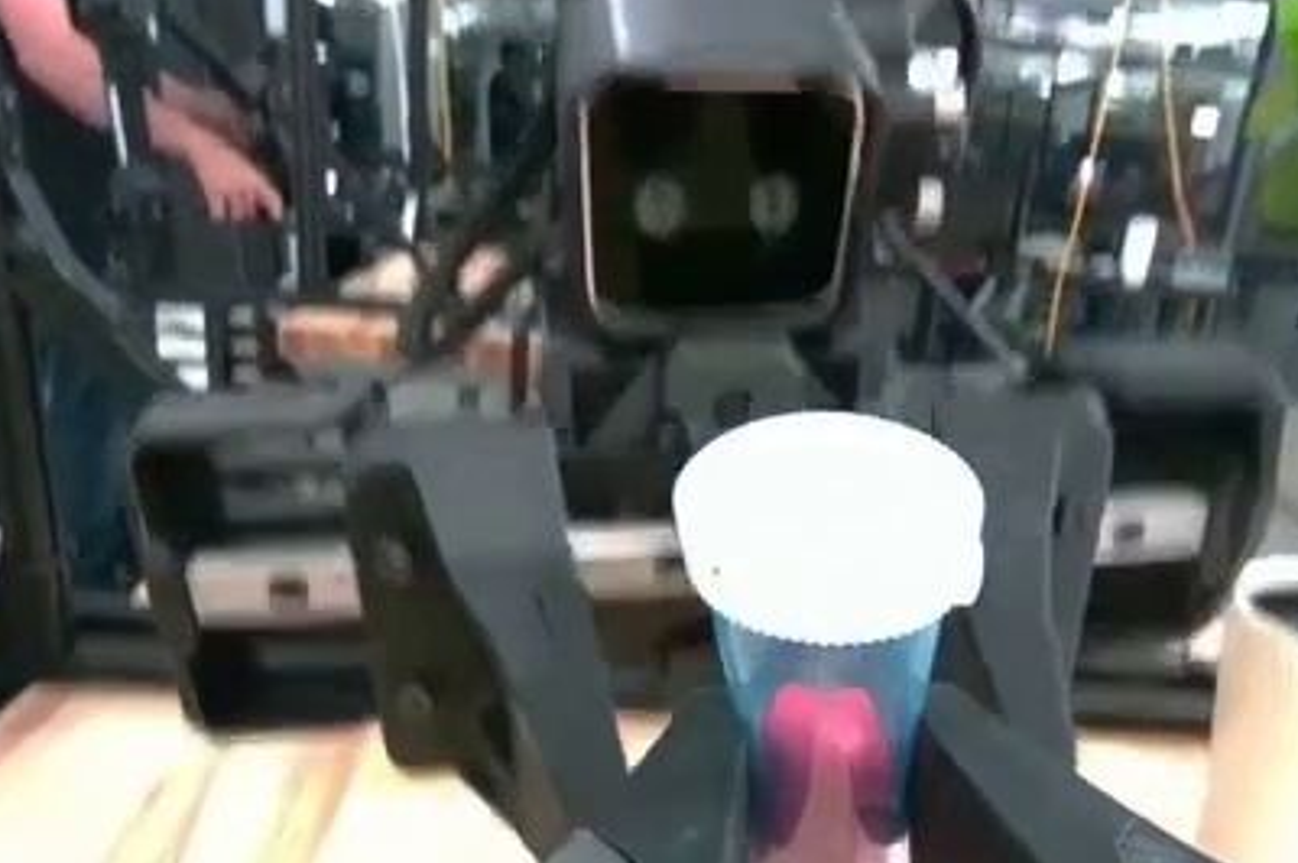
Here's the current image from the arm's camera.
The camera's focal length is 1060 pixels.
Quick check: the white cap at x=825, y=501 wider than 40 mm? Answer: No.
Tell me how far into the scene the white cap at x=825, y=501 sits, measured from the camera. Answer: 0.087 m.
